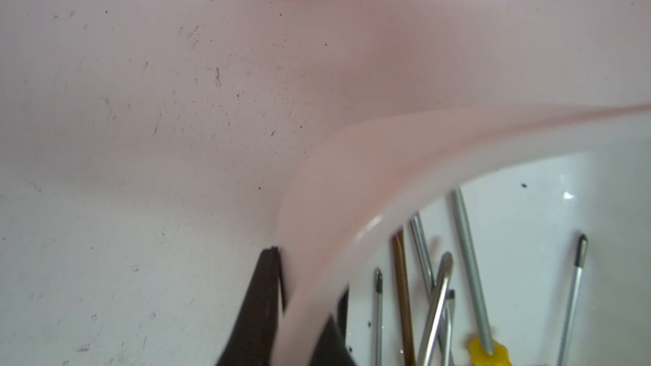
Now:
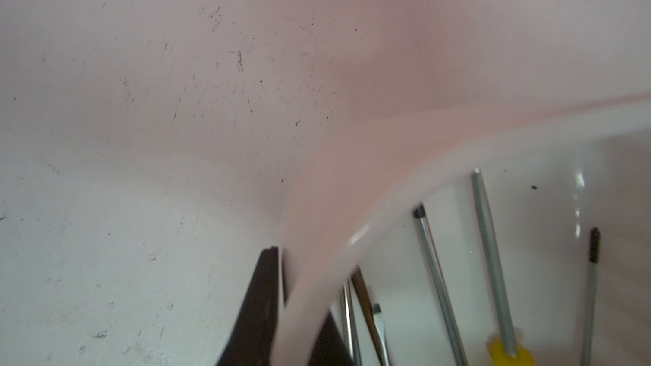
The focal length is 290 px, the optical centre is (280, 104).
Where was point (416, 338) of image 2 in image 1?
[388, 331]
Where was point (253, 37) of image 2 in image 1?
[230, 53]
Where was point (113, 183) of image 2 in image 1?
[95, 198]
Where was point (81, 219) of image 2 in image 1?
[63, 235]
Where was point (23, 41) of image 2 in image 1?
[5, 63]
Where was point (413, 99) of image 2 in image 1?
[380, 107]
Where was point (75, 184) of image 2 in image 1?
[58, 201]
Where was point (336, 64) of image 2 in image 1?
[308, 76]
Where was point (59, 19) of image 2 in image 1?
[41, 41]
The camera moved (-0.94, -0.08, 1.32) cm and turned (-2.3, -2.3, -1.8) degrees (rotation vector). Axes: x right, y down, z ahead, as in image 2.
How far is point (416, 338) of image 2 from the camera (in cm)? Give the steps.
Same point in image 1: (388, 331)
Lens distortion: small, but non-square pixels can throw off triangulation
Depth ≈ 16.8 cm
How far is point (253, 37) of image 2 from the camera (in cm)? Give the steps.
Same point in image 1: (230, 53)
Lens distortion: small
Corrected for the turn = (230, 53) rotated by (2.3, 2.3, 1.8) degrees = (243, 40)
Disparity in x = 243 - 253 = -10 px
Pixels from centre = 243 - 280 = -37 px
Depth = (focal length · move right - pixels from centre · move ahead) / disparity = (290 · (-0.94) - (-37) · 1.32) / (-10) = (-272.6 - (-48.84)) / (-10) = -223.76 / (-10) = 22.4 cm
